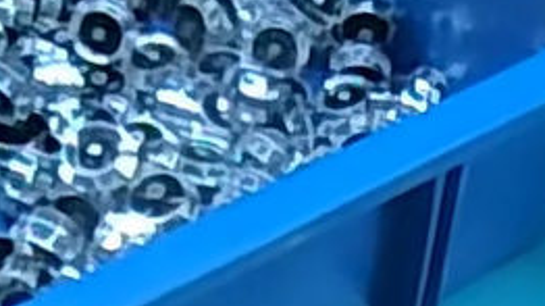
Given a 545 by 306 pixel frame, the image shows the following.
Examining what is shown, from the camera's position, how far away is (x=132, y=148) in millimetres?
471

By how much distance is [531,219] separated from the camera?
48.8cm

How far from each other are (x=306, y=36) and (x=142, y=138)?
90 millimetres

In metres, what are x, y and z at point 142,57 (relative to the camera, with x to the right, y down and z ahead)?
(-0.050, -0.037, 0.536)

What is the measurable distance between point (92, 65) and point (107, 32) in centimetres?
1.4

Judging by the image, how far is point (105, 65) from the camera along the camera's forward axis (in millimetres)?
528

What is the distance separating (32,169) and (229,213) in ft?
0.455

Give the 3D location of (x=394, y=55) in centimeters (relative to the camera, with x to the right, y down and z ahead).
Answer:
(4.8, -3.9, 54.2)

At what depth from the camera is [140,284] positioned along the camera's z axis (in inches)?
13.84

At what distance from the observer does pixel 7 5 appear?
1.784 feet

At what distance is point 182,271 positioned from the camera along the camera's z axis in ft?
1.167

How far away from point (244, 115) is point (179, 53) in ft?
0.159

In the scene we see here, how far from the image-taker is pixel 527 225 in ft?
1.599

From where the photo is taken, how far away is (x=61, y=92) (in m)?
0.501

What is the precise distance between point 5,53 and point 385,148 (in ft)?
0.628

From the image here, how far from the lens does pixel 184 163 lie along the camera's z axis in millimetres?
490

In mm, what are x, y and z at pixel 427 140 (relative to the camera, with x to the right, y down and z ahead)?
(44, -4, 388)
